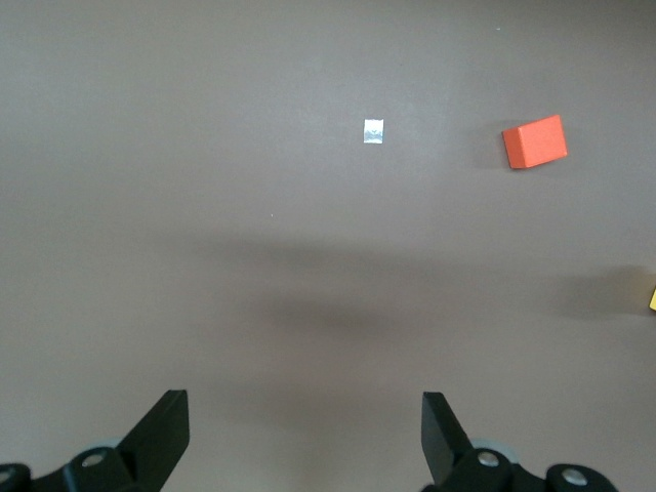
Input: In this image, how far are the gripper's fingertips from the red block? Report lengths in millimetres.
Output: approximately 426 millimeters
